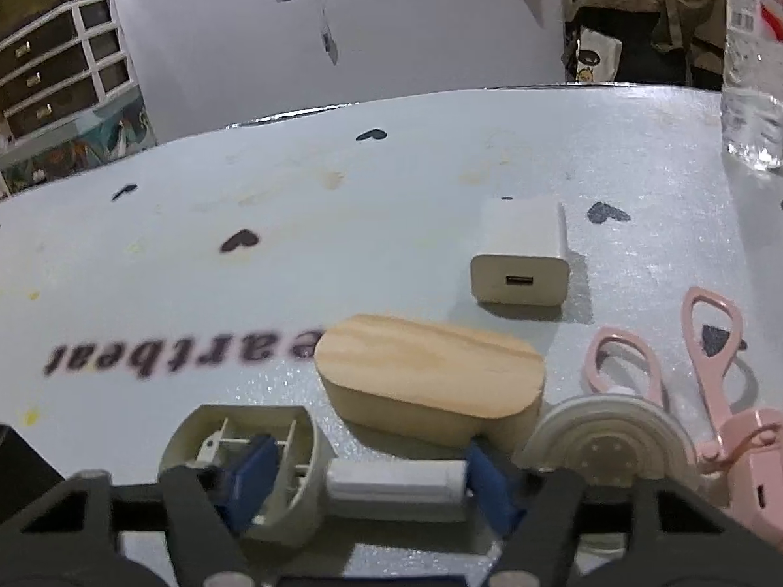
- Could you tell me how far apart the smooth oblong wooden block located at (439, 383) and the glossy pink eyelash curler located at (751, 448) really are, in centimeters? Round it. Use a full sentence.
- The smooth oblong wooden block located at (439, 383) and the glossy pink eyelash curler located at (751, 448) are 11 centimetres apart.
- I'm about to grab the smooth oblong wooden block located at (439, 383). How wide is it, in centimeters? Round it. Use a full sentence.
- To grasp the smooth oblong wooden block located at (439, 383), the gripper must open about 4 centimetres.
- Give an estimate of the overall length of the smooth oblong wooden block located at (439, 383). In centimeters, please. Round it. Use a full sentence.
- The actual length of the smooth oblong wooden block located at (439, 383) is close to 8 centimetres.
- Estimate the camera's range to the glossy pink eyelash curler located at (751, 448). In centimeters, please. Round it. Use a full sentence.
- Measured from the camera, the glossy pink eyelash curler located at (751, 448) is 11 centimetres away.
